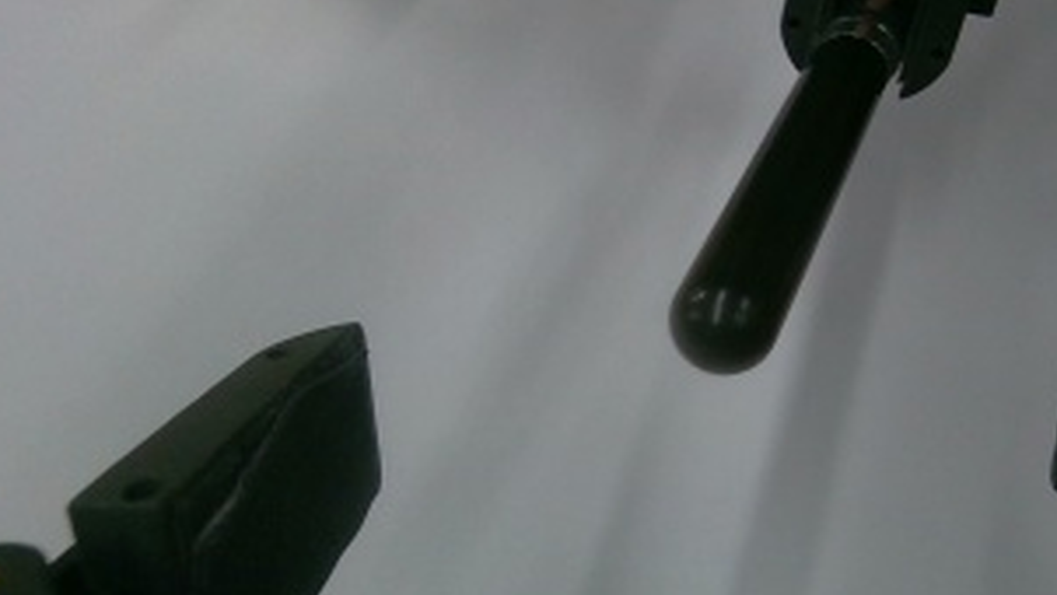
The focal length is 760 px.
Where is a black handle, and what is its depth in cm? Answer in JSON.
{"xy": [733, 302], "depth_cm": 10.8}
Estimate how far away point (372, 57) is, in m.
0.264
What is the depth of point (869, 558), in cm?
18.4
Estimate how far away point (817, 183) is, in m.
0.126
